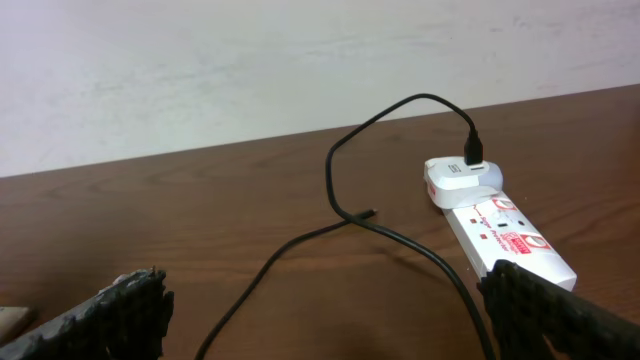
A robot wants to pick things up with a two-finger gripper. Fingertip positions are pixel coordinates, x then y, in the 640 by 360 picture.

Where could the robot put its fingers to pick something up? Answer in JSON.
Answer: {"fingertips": [[377, 252], [408, 232]]}

